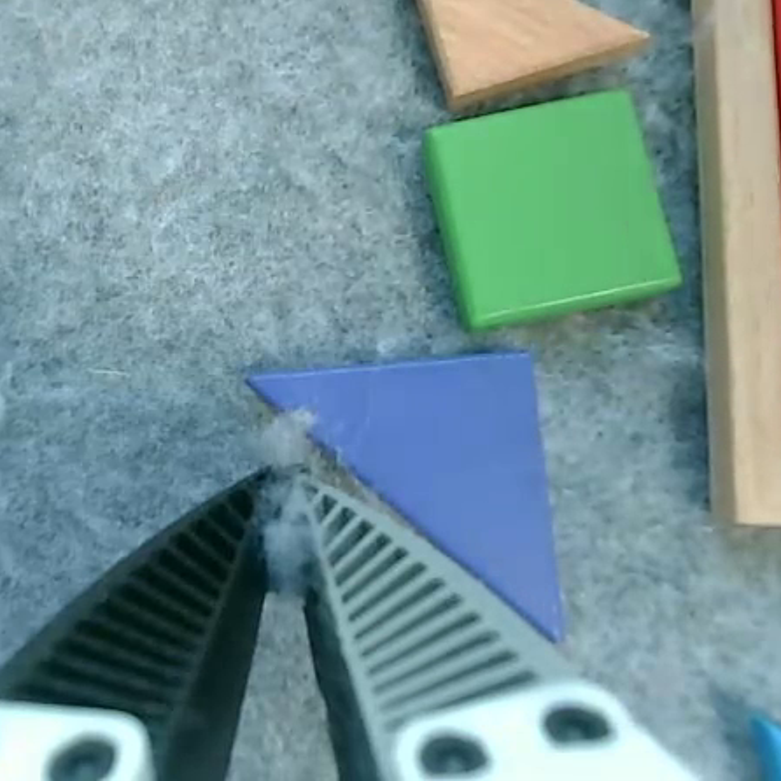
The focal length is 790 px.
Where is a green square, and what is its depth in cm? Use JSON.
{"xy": [552, 221], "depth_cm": 12.9}
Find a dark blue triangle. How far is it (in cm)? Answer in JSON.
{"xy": [438, 435], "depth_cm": 12.7}
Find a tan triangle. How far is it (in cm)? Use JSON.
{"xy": [505, 32], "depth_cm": 13.4}
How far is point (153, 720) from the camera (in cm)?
7.9
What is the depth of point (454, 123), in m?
0.13
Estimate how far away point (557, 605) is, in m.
0.12
